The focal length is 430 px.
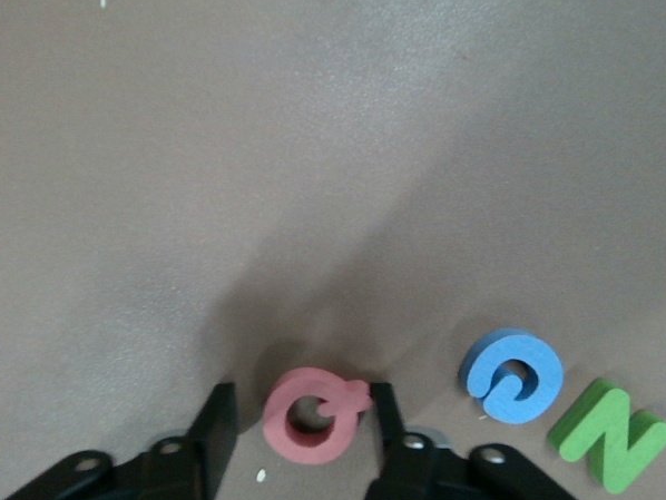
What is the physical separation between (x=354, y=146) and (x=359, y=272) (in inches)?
1.68

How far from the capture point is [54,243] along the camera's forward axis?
0.15m

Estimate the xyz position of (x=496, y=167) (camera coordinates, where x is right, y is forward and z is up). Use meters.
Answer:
(0.055, 0.145, 0.028)

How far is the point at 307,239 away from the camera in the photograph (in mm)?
148

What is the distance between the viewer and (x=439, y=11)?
13.8 centimetres

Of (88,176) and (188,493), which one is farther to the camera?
(88,176)

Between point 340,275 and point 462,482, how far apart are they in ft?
0.23

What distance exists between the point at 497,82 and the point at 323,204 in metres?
0.07

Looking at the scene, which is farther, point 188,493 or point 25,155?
point 25,155

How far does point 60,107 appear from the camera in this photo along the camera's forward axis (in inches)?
5.57

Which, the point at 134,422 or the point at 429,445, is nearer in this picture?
the point at 429,445

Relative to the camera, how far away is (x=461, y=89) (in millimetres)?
141

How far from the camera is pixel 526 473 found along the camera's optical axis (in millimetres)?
99

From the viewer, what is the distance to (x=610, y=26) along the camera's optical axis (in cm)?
13.9

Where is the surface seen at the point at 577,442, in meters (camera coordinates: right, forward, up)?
(0.086, 0.150, -0.067)

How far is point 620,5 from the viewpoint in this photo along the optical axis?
138 mm

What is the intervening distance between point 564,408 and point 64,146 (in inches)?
7.80

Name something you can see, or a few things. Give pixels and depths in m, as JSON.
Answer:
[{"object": "red letter", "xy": [313, 414], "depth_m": 0.155}]
